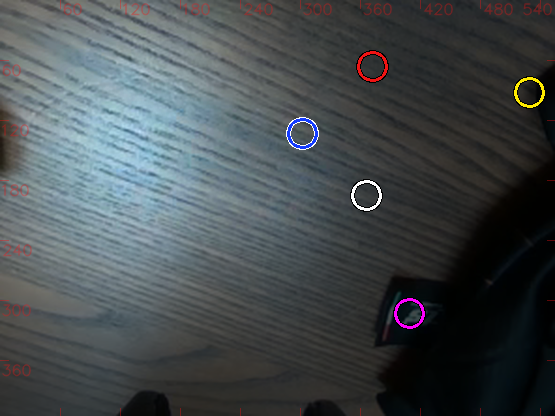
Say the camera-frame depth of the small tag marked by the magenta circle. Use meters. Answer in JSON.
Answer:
{"result_m": 0.204}
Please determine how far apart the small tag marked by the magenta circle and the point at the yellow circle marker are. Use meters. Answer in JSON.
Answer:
{"result_m": 0.081}
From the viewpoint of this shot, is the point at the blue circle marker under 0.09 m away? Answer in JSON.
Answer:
{"result": false}
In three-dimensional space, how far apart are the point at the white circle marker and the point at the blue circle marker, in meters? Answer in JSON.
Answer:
{"result_m": 0.028}
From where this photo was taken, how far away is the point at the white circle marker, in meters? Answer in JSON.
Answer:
{"result_m": 0.178}
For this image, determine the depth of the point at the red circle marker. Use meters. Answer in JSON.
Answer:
{"result_m": 0.154}
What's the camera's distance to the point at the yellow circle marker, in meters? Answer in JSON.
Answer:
{"result_m": 0.158}
